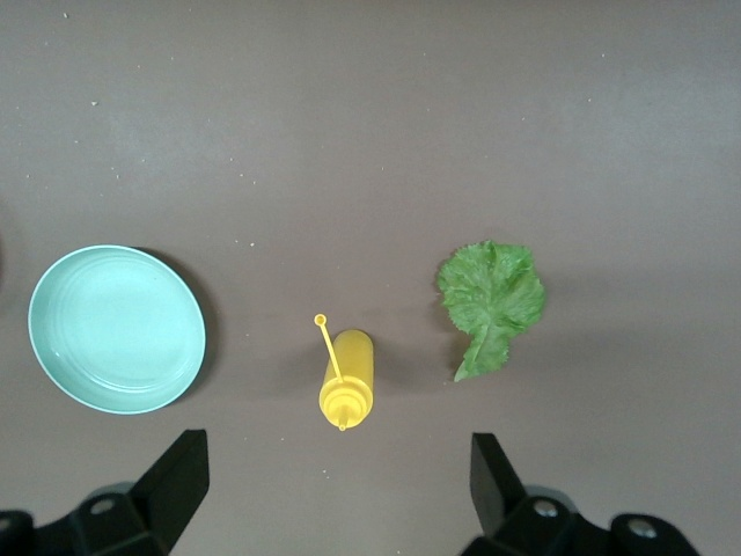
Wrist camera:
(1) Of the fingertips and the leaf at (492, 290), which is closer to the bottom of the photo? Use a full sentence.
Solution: The fingertips are closer to the bottom edge than the leaf at (492, 290).
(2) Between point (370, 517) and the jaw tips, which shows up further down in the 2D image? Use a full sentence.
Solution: In the 2D image, point (370, 517) appears further down.
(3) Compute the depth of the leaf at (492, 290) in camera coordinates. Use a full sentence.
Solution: The leaf at (492, 290) sits 50.4 cm from the camera.
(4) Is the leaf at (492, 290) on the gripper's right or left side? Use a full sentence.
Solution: The lateral correction needed for the leaf at (492, 290) is to the right.
